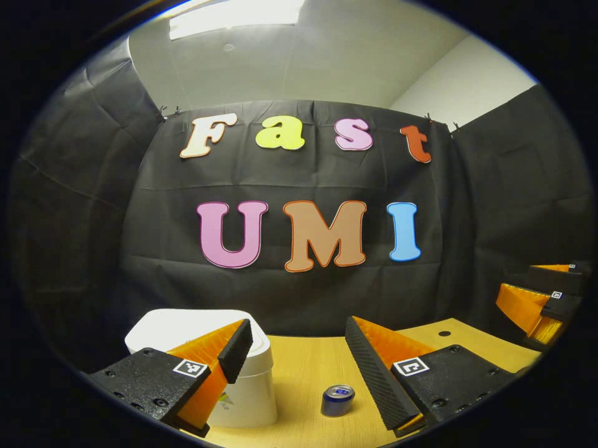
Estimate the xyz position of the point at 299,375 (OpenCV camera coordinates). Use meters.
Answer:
(0.000, 0.518, 0.426)

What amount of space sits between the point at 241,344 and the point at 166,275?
32.95 inches

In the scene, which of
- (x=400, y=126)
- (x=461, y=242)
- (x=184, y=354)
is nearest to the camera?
(x=184, y=354)

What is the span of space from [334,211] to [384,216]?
22.4 cm

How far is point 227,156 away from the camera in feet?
2.720

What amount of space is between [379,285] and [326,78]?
220.1cm

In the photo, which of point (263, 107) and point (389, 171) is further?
point (263, 107)

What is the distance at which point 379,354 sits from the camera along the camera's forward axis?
0.266 ft

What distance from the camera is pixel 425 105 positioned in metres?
1.213

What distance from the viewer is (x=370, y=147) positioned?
0.842 m

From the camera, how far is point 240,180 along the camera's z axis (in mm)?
800

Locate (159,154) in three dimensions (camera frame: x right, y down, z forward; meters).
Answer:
(-0.761, -0.434, 0.818)

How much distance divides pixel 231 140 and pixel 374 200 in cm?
75.1

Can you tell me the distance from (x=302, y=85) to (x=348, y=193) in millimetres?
1826

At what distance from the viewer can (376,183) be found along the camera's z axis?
802 mm

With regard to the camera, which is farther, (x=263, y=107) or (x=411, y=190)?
(x=263, y=107)

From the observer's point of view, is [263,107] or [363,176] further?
[263,107]

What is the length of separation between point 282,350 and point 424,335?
60.3 cm

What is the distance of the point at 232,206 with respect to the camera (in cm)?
78.2

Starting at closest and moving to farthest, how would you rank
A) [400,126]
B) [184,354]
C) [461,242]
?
1. [184,354]
2. [461,242]
3. [400,126]

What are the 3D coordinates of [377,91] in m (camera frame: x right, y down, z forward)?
(0.879, -1.699, 1.599)

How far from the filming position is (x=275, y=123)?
2.931 ft

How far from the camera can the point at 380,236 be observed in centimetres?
78.3
